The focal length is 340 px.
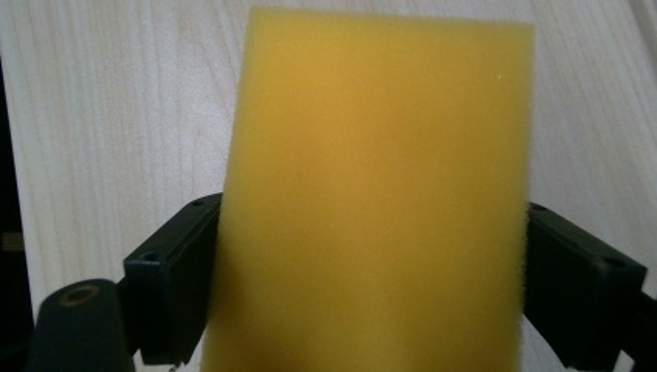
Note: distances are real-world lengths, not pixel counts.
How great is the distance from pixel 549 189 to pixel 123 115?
0.146 meters

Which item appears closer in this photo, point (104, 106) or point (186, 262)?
point (186, 262)

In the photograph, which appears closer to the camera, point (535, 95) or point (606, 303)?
point (606, 303)

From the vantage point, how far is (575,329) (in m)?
0.066

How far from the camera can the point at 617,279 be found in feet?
0.198

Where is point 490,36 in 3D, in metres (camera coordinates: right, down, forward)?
(0.039, -0.036, 0.080)

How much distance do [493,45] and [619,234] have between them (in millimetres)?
74

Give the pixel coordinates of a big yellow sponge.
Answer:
[380,155]

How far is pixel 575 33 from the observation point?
112 millimetres

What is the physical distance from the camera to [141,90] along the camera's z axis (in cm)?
11.9

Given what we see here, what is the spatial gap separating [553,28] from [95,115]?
0.529 feet

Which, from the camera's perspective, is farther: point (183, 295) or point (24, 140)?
point (24, 140)

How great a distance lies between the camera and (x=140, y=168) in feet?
0.379

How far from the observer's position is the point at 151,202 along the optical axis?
0.114 meters

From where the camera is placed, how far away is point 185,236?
7.1cm

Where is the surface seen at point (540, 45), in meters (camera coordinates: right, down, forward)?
(0.071, -0.047, 0.112)

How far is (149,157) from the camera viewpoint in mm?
116
